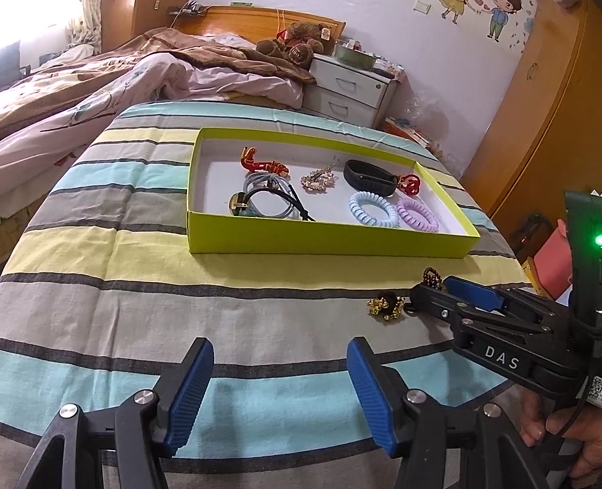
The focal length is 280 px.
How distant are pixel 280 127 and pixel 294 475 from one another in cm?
40.4

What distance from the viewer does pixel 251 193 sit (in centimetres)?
20.8

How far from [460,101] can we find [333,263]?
5.600 ft

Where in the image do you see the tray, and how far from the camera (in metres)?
(321, 242), 0.197 metres

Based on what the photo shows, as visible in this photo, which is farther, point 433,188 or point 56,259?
point 433,188

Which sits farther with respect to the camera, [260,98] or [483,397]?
[260,98]

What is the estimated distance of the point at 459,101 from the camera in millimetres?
1303

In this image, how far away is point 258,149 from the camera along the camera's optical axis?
287 millimetres

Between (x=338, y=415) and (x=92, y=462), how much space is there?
0.119 metres

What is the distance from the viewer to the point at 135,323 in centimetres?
13.0

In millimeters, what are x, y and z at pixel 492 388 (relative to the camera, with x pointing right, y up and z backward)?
(155, -108, -156)

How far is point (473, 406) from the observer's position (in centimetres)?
14.2

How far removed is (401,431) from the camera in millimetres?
61

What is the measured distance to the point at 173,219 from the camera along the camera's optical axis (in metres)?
0.192

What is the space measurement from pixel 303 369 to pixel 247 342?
0.035m

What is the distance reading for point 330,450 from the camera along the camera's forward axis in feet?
0.358

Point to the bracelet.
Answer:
(432, 277)

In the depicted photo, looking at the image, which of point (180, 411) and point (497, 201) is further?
point (497, 201)

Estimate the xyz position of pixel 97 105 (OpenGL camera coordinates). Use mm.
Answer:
(-445, 331, -433)
